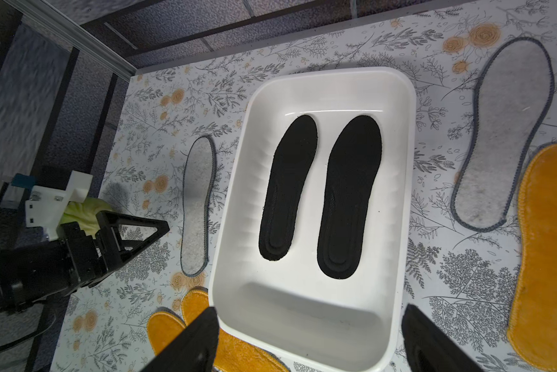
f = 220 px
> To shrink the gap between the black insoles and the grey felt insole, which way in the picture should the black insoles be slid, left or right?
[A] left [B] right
B
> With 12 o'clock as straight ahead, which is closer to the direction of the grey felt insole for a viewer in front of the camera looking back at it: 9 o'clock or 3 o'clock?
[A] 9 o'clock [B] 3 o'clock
A
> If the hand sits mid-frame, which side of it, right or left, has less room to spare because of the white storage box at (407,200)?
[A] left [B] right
B
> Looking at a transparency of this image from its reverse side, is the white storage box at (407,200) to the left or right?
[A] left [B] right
A
